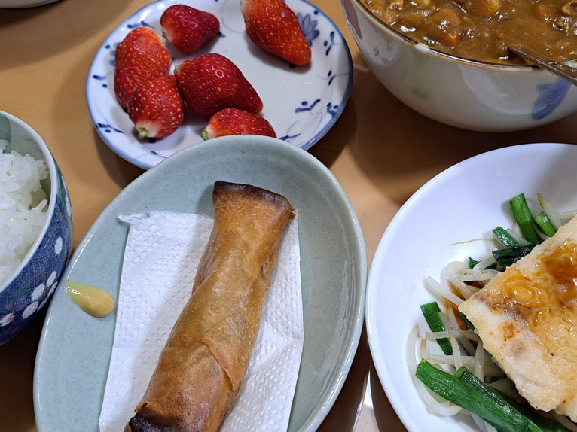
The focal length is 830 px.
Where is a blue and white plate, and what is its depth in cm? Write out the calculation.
Pixel: (266, 71)
Edges: (85, 93), (351, 59)
Size in the image = √((351 - 85)² + (93 - 59)²) = 268 px
Real size ≈ 15.8 cm
Depth = focal length × real size / size in the image = 830 × 15.8 / 268 = 48.9 cm
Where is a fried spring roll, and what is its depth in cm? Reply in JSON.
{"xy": [212, 327], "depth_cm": 38.4}
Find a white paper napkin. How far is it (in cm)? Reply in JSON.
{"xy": [151, 329], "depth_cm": 40.3}
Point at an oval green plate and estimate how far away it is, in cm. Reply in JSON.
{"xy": [93, 336], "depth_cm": 39.2}
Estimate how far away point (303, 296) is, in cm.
41.7
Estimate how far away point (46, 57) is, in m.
0.526
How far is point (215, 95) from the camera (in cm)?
46.3
